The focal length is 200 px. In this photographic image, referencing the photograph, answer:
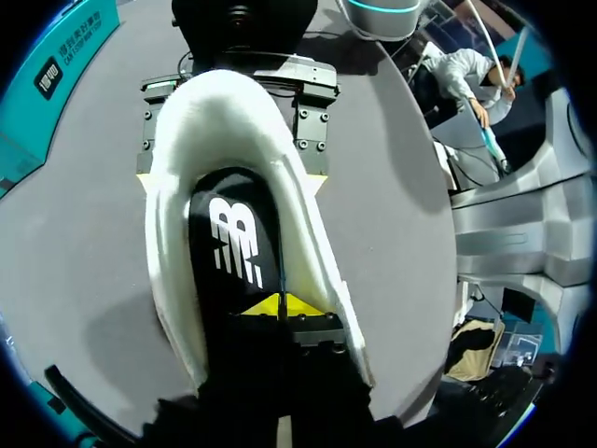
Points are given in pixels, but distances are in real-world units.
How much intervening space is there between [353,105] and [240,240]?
0.22 metres

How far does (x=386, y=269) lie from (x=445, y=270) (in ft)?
0.47

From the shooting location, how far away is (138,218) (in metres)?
0.13

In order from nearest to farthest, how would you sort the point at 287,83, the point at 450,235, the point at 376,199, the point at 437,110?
the point at 287,83, the point at 376,199, the point at 450,235, the point at 437,110

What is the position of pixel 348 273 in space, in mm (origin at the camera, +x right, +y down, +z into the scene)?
(55, 49, 182)

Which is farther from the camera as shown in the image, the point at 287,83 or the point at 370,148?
the point at 370,148

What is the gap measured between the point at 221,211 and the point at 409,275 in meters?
0.22

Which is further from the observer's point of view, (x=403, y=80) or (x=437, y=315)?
(x=403, y=80)

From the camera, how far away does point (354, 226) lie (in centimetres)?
19.0

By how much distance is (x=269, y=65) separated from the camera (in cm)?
8.9

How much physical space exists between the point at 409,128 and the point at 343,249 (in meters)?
0.23

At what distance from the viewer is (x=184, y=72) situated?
86 millimetres

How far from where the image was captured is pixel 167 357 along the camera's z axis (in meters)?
0.12

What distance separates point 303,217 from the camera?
82 mm

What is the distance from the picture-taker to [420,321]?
208 mm

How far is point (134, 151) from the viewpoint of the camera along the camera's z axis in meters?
0.14

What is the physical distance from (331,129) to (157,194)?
0.19 metres

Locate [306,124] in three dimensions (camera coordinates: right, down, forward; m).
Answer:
(0.009, -0.062, 0.113)

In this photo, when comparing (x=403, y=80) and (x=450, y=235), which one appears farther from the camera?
(x=403, y=80)

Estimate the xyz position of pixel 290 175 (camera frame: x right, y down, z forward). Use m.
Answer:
(-0.001, -0.019, 0.079)

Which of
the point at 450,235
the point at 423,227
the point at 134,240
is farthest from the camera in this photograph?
the point at 450,235

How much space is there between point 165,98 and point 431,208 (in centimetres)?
32.3

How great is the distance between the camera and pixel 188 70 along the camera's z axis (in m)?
0.09
